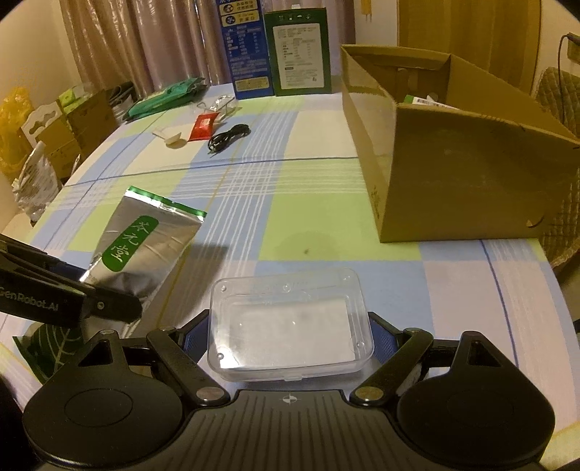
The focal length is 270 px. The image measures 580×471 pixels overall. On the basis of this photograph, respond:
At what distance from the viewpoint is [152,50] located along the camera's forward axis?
1148 mm

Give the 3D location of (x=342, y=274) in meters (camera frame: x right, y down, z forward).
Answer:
(0.027, 0.011, 0.134)

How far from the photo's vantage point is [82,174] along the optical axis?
0.447 meters

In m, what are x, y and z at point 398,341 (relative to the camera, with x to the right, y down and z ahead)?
(0.042, 0.034, 0.094)

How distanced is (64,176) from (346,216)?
1.379 meters

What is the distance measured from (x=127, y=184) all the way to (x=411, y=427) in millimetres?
464

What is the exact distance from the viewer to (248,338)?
0.391ft

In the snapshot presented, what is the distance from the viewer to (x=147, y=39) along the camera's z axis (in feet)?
3.535

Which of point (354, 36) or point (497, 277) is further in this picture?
point (354, 36)

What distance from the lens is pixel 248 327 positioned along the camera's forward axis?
0.402ft

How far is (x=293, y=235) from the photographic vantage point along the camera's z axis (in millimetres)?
261

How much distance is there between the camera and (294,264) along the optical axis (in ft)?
0.779

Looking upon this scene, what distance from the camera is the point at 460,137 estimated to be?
0.150m

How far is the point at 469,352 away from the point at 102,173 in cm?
59.1

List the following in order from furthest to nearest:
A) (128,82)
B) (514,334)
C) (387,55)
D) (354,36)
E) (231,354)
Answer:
(128,82)
(354,36)
(387,55)
(514,334)
(231,354)

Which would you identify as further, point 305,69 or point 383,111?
point 305,69

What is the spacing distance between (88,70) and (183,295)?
2118 millimetres
